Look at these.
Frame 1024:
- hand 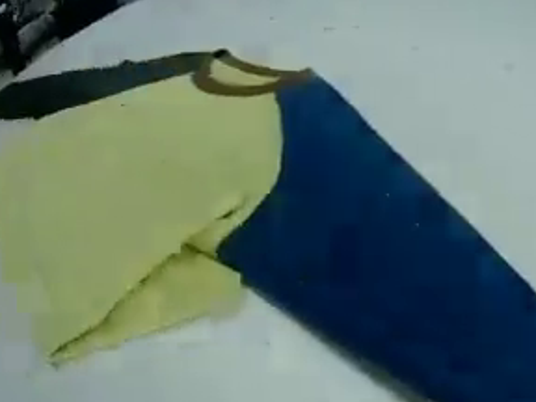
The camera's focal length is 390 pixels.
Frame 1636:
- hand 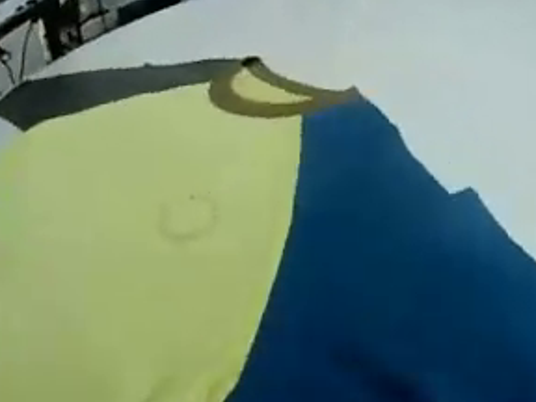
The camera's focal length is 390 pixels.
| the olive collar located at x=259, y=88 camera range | 30.6 cm |
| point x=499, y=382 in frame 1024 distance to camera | 13.9 cm |
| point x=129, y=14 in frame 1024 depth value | 67.0 cm |
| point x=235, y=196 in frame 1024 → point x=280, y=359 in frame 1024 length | 9.7 cm |
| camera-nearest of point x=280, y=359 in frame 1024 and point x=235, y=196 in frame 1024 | Point x=280, y=359 in frame 1024 |
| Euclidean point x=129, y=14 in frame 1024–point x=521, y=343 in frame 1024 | 78.6 cm |
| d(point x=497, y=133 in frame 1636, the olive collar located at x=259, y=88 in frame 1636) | 18.2 cm |
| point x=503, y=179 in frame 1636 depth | 18.6 cm |
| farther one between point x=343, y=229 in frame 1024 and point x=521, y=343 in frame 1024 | Point x=343, y=229 in frame 1024 |
